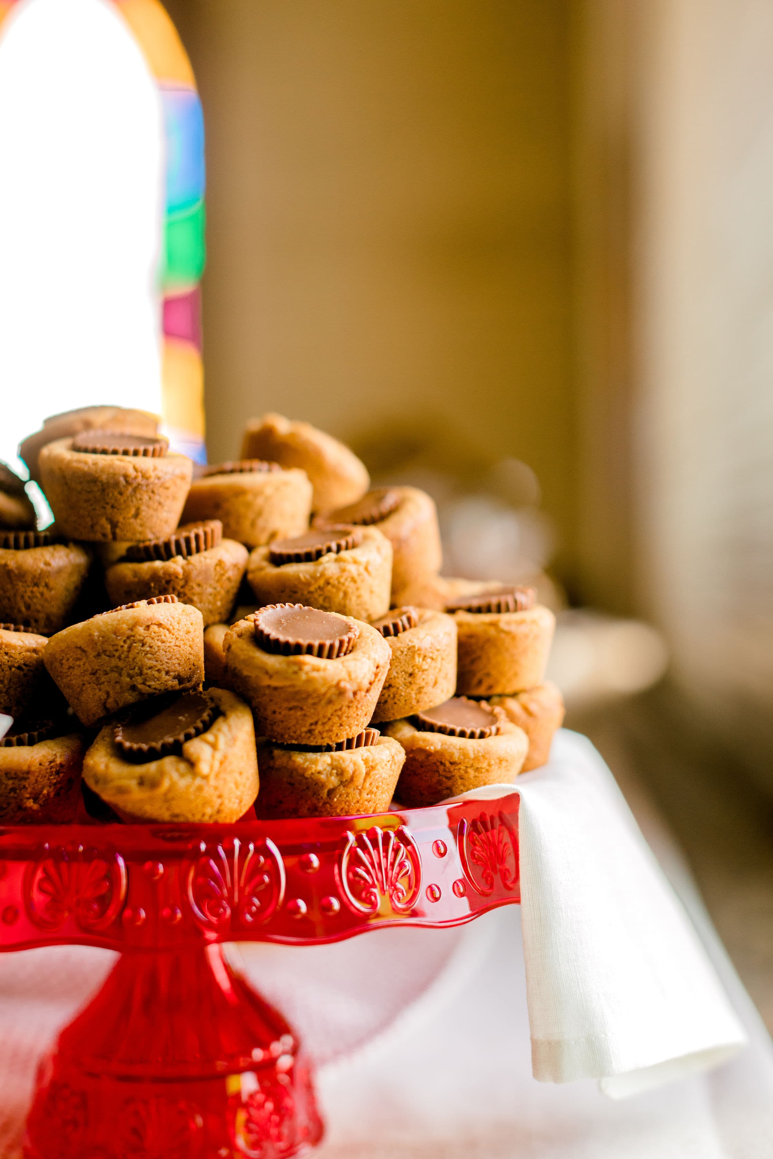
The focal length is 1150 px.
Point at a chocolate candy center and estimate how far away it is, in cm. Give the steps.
Location: (165, 727)
Edges: (118, 747), (216, 705)
Apparent size = sqrt((216 - 118)^2 + (747 - 705)^2) = 107 px
Physical size ≈ 2.7 cm
Distance = focal length * physical size / apparent size = 1150 * 2.7 / 107 = 29.0 cm
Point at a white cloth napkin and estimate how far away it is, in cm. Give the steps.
Location: (608, 939)
Edges: (556, 737), (657, 1085)
Apparent size = sqrt((657 - 556)^2 + (1085 - 737)^2) = 362 px
Physical size ≈ 9.7 cm
Distance = focal length * physical size / apparent size = 1150 * 9.7 / 362 = 30.8 cm
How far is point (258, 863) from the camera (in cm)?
27.5
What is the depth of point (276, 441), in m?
0.421
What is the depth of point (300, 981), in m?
0.436
